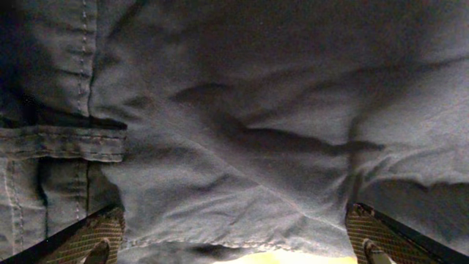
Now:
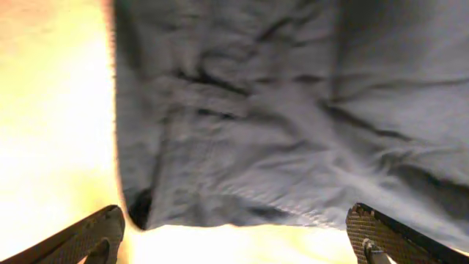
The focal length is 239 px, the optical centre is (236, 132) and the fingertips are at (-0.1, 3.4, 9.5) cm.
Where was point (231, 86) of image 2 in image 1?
[90, 116]
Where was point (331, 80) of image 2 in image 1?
[241, 87]
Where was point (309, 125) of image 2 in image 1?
[225, 156]
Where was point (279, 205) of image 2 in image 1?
[225, 244]
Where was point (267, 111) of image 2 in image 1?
[159, 144]
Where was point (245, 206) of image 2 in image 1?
[187, 246]
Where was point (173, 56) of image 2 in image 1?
out of view
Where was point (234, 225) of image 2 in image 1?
out of view
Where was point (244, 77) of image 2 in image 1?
[104, 101]
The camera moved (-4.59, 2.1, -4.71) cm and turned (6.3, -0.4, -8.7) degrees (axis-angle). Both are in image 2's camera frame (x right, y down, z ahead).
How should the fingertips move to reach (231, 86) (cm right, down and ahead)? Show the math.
Match in image 1: (90, 116)
Lens distortion: small
Without the rotation = (90, 116) rotated by (-6.3, 0.4, 8.7) degrees = (95, 121)
Parallax in x = 95 - 231 = -136 px
Pixels from centre = 95 - 236 = -141 px
Depth = (focal length * move right - pixels from centre * move ahead) / parallax = (239 * (-4.59) - (-141) * (-4.71)) / (-136) = (-1097.01 - 664.11) / (-136) = -1761.12 / (-136) = 12.9 cm
Right of the camera = (x - centre x) * depth / focal length = (231 - 236) * 12.9 / 239 = -0.3 cm
Down from the camera = (y - centre y) * depth / focal length = (86 - 132) * 12.9 / 239 = -2.5 cm
Offset = (right, down, depth) - fingertips = (-0.3, -2.5, 12.9) - (-0.1, 3.4, 9.5) = (-0.2, -5.9, 3.4) cm
Between the fingers? no
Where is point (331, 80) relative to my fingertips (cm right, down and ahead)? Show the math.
Match in image 1: (241, 87)
Lens distortion: small
Without the rotation = (241, 87) rotated by (-6.3, 0.4, 8.7) degrees = (247, 115)
Parallax in x = 247 - 331 = -84 px
Pixels from centre = 247 - 236 = 11 px
Depth = (focal length * move right - pixels from centre * move ahead) / parallax = (239 * (-4.59) - 11 * (-4.71)) / (-84) = (-1097.01 - (-51.81)) / (-84) = -1045.2 / (-84) = 12.4 cm
Right of the camera = (x - centre x) * depth / focal length = (331 - 236) * 12.4 / 239 = 4.9 cm
Down from the camera = (y - centre y) * depth / focal length = (80 - 132) * 12.4 / 239 = -2.7 cm
Offset = (right, down, depth) - fingertips = (4.9, -2.7, 12.4) - (-0.1, 3.4, 9.5) = (5.0, -6.1, 2.9) cm
Between the fingers? no
